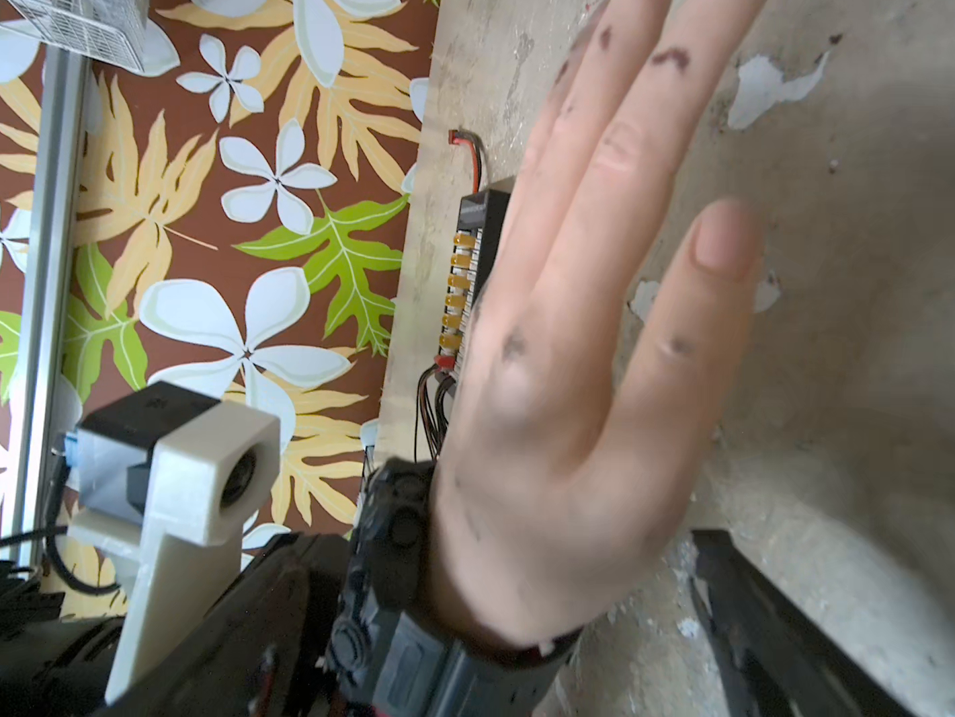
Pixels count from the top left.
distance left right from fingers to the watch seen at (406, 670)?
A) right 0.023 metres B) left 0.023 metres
B
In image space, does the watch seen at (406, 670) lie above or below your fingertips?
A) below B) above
A
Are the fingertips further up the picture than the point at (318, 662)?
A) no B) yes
B
